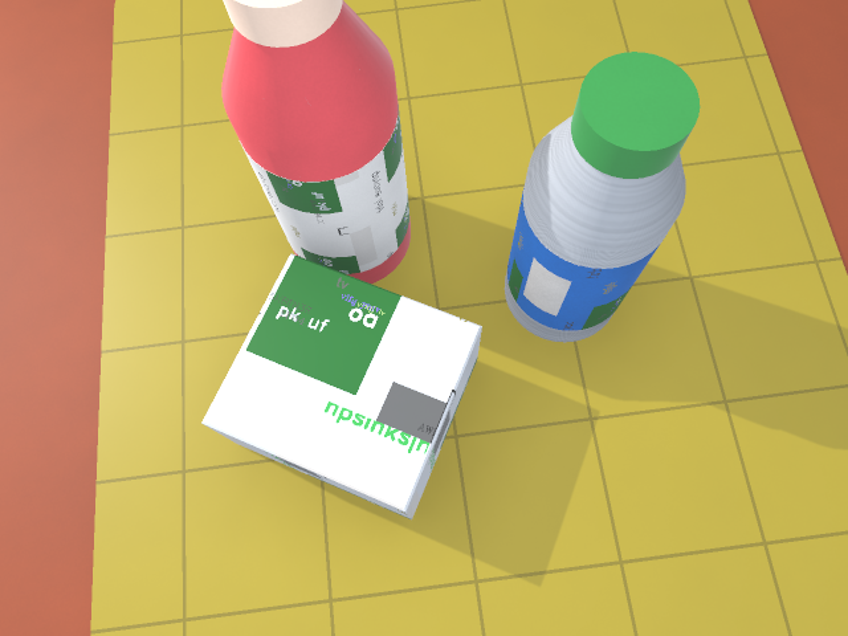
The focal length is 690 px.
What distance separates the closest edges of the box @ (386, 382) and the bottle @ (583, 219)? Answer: 0.024 m.
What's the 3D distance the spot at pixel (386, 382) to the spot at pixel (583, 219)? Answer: 0.086 m.
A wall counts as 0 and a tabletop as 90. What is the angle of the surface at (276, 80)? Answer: 25°.
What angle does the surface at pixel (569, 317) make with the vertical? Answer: 0°.
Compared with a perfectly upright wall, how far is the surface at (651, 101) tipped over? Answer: 90°.
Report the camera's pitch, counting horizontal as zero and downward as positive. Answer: 70°.
